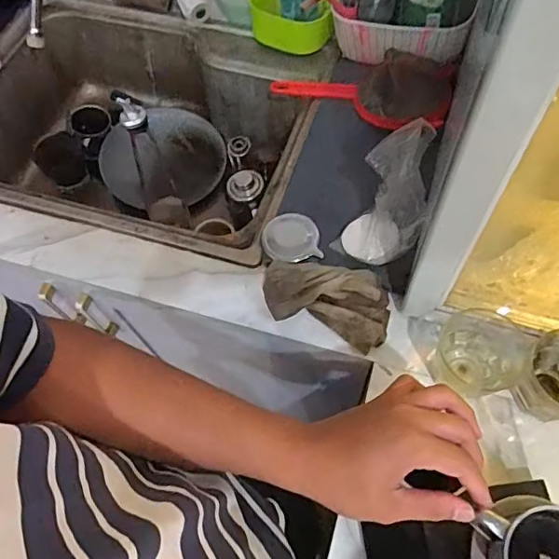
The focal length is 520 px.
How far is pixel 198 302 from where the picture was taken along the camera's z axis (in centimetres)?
64.8

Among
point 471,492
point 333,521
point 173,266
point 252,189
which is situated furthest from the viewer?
point 252,189

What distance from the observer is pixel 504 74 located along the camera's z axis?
0.298 m

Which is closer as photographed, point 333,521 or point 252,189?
point 333,521

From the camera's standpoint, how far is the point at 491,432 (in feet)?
1.813

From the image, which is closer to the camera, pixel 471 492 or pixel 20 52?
pixel 471 492

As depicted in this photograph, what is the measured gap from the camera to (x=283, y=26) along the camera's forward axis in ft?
2.708

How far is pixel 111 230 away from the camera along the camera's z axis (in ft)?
2.302

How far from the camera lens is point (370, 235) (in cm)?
62.4

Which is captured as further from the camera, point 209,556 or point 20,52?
point 20,52

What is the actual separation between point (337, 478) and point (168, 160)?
0.794 meters

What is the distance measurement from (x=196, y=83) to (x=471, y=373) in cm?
69.7

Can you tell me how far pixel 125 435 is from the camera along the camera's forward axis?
36.3cm

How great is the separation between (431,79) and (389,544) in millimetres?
551

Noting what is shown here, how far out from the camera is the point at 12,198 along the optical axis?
0.737 meters

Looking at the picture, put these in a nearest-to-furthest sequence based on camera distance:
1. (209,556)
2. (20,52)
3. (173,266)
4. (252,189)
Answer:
(209,556) < (173,266) < (252,189) < (20,52)

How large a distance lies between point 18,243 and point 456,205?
0.568 m

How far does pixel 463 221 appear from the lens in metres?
0.424

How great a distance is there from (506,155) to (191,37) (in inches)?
27.24

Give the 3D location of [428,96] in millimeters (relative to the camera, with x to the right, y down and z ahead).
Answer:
(196, -241, 683)

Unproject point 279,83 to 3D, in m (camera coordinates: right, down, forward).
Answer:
(-0.001, -0.303, 0.801)

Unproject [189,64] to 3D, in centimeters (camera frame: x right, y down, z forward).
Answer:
(-16.0, -38.1, 92.1)

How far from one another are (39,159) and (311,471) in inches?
31.25
